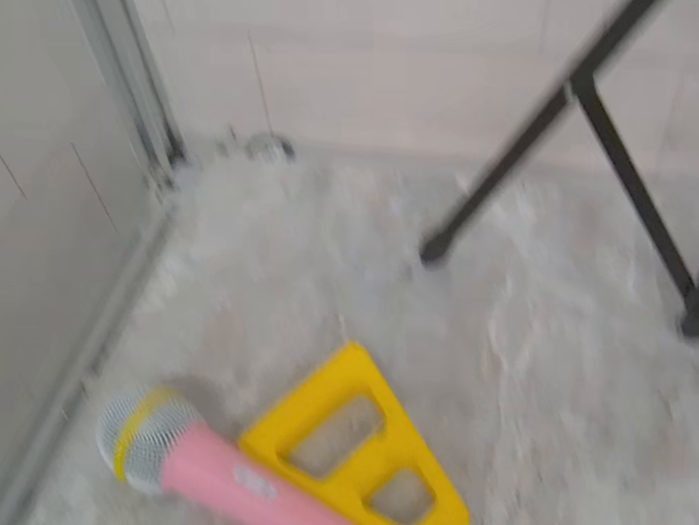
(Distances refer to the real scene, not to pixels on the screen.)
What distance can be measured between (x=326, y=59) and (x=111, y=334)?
0.758 ft

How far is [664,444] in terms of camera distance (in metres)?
0.345

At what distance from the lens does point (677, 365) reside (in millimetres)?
376

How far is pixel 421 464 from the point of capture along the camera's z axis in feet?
1.120

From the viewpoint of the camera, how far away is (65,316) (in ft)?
1.588

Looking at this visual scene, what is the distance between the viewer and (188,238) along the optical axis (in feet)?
1.637

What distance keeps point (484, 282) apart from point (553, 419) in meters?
0.102

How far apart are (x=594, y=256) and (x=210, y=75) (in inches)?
12.23

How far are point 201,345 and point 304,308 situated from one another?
0.067 metres

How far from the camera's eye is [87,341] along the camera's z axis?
0.458 m

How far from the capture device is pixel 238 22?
517mm

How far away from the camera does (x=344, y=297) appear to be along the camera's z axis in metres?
0.442

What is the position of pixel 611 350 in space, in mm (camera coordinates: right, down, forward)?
(155, 51, 388)

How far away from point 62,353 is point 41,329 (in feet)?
0.066

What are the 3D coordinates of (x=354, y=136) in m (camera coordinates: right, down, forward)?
(0.006, -0.085, 0.540)

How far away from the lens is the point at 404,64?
496 millimetres

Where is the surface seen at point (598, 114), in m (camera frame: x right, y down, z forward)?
(0.121, -0.064, 0.335)
